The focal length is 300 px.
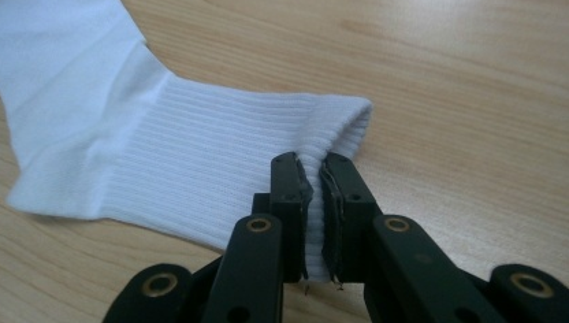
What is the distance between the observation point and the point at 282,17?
16.4 centimetres

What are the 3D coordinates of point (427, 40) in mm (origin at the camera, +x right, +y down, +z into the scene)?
(72, -61, 149)

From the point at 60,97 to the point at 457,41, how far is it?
20.4cm

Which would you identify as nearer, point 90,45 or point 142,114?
point 142,114

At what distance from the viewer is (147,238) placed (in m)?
0.124

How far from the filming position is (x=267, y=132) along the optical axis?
11.4 cm

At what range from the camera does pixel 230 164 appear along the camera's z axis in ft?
0.363

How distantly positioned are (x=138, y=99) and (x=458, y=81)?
15.3 cm

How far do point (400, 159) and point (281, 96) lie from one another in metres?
0.057

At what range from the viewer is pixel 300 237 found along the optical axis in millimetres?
75

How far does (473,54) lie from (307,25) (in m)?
0.084

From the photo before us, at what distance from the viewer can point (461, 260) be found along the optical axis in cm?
11.1

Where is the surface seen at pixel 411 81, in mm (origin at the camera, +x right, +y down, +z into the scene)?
(60, -38, 141)

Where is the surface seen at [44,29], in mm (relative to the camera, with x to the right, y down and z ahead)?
(-143, -79, 174)

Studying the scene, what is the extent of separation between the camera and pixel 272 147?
0.364ft

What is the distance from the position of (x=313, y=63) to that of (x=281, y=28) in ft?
0.100

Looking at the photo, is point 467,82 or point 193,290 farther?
point 467,82

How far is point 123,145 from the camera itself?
128mm

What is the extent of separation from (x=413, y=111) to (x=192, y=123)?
9.9 cm

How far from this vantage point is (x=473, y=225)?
11.5 centimetres

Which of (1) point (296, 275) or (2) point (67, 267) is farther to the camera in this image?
(2) point (67, 267)

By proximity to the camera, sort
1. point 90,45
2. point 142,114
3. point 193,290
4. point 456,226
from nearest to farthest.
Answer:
point 193,290 < point 456,226 < point 142,114 < point 90,45

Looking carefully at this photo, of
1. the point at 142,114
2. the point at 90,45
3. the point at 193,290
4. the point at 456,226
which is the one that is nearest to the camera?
the point at 193,290
